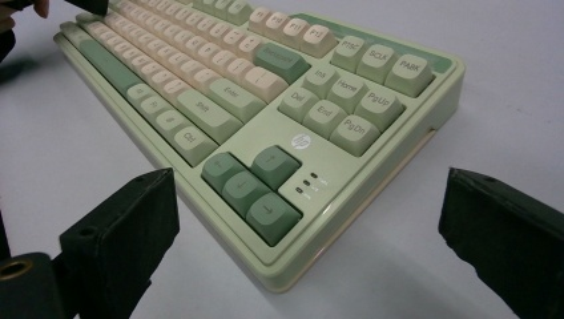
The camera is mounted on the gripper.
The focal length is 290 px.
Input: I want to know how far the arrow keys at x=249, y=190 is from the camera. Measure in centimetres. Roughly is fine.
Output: Approx. 13 centimetres
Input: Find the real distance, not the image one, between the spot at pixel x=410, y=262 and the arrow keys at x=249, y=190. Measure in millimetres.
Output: Approx. 77 millimetres
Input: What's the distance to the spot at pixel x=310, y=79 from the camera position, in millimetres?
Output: Approx. 162 millimetres
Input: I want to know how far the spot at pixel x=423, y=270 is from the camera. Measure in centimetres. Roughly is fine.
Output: Approx. 12 centimetres
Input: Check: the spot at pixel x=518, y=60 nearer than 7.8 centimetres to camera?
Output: Nope
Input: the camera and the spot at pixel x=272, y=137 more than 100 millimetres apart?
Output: Yep
